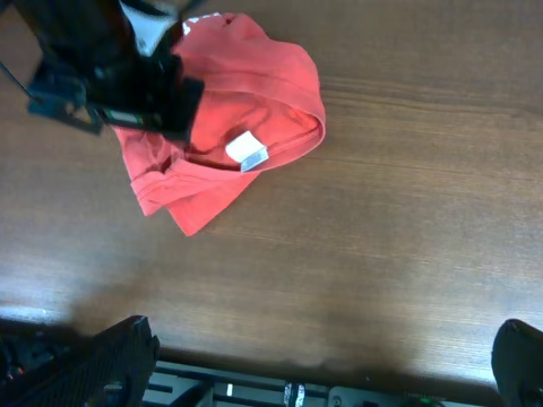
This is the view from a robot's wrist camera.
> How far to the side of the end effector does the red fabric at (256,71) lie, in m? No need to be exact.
0.07 to the left
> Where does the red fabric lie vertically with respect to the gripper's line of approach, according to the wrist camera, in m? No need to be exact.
0.04 up
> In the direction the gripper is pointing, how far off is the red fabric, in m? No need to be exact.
0.33
